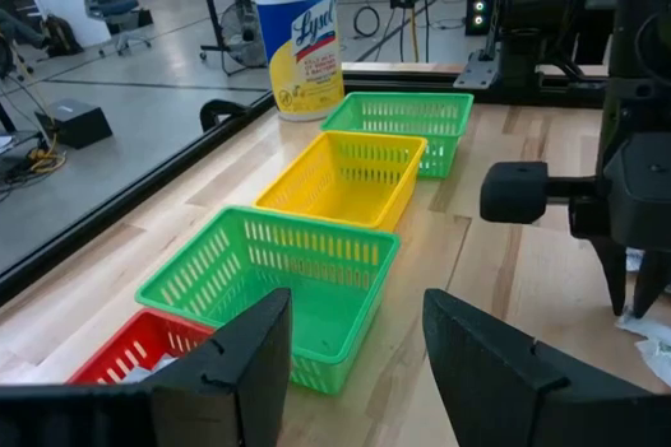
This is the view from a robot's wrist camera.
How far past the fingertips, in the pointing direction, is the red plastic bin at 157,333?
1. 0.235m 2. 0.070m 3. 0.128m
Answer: 3. 0.128m
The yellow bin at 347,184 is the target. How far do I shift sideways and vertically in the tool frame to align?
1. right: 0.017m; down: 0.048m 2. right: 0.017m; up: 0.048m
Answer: 1. right: 0.017m; down: 0.048m
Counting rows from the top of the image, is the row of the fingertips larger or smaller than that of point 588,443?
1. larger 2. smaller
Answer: 2. smaller
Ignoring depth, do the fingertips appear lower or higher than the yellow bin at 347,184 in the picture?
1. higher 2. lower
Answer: 2. lower
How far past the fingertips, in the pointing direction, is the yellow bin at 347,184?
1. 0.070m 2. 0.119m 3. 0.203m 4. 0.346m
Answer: 4. 0.346m
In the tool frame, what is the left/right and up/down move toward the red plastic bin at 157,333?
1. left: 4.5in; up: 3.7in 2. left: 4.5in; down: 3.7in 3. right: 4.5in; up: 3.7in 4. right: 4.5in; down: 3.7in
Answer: 2. left: 4.5in; down: 3.7in
